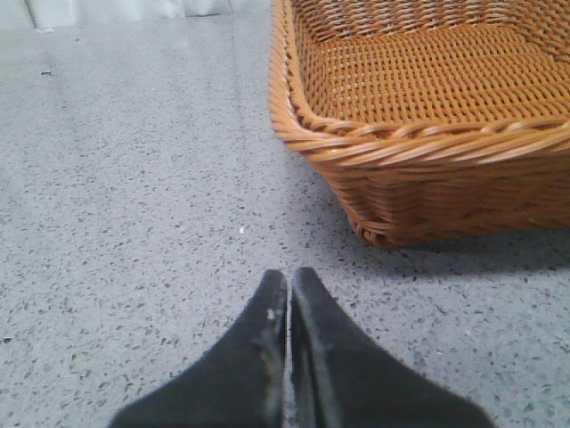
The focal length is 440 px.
How far is the spot at (163, 239) from the brown wicker basket at (428, 144)?
=> 5.3 inches
Between the spot at (44, 373) and the brown wicker basket at (428, 144), what's closest to the camera?
=> the brown wicker basket at (428, 144)
How far back from the lens is the spot at (433, 126)?
=> 5.4 inches
Let me know whether the spot at (116, 202) is farther from the camera than 5 inches.
=> yes
Determine whether the spot at (163, 239) is located at a distance greater than 5 inches from the camera.
=> yes
